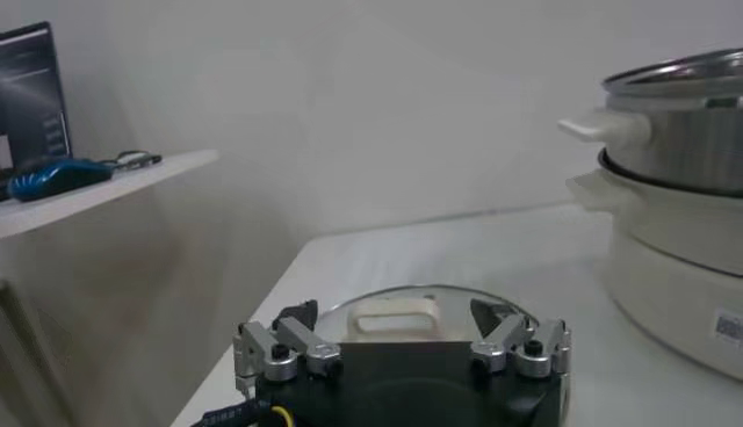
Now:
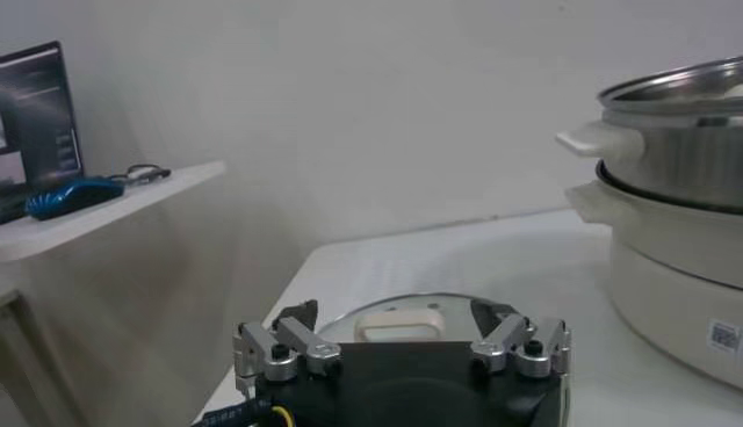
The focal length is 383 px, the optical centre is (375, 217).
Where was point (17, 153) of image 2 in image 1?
[4, 137]
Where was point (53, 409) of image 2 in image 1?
[41, 400]
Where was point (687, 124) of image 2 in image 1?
[696, 106]
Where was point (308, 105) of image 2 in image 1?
[304, 93]
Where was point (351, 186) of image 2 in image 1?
[347, 177]
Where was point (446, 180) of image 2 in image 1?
[444, 172]
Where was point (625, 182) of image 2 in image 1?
[628, 169]
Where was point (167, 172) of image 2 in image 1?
[158, 158]
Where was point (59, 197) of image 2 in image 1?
[44, 178]
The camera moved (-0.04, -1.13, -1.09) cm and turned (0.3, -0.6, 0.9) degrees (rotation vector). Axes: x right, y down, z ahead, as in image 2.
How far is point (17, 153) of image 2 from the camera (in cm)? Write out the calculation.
Match in image 1: (4, 137)
Lens distortion: small
With the camera's turn undone = (4, 137) rotated by (-0.3, 0.6, -0.9) degrees = (11, 146)
Parallax in y = 146 - 153 = -7 px, too small to triangulate
Depth by eye ≈ 67.9 cm
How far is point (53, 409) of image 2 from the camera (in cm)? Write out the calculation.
Match in image 1: (41, 400)
Lens distortion: small
With the camera's turn undone = (41, 400) rotated by (-0.3, 0.6, -0.9) degrees = (50, 406)
Parallax in x = 50 - 53 = -3 px, too small to triangulate
Depth by eye ≈ 101.6 cm
